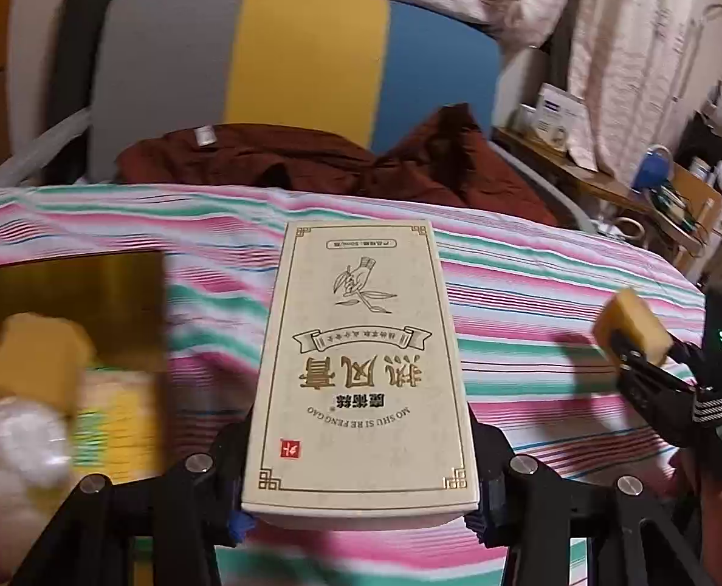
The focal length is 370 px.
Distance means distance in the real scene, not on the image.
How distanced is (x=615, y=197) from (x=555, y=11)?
656 millimetres

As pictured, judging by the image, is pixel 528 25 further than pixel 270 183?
Yes

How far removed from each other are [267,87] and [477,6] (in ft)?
2.200

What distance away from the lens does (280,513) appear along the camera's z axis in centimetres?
6.6

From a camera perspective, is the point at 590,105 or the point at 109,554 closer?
the point at 109,554

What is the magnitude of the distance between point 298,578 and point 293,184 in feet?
2.359

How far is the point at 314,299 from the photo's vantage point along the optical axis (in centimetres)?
10.5

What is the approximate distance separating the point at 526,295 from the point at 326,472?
0.355 meters

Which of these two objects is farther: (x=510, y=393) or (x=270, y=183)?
(x=270, y=183)

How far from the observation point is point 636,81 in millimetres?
1061

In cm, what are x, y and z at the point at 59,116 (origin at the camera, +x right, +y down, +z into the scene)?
(-84.0, -49.3, 69.8)

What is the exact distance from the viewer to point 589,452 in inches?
8.56

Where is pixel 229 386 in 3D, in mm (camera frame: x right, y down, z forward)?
(-76, 54, 202)

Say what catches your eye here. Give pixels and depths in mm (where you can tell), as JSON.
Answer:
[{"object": "cream flat box", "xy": [362, 361], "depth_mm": 91}, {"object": "dark red garment", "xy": [332, 161], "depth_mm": 857}, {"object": "sponge", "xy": [632, 325], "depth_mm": 260}, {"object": "striped bedspread", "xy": [514, 294], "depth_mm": 369}, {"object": "gold open box", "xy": [28, 306]}]

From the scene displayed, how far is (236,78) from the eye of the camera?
0.757m

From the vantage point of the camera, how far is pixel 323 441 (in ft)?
0.254

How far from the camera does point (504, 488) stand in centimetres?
7.1

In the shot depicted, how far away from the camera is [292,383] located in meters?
0.087
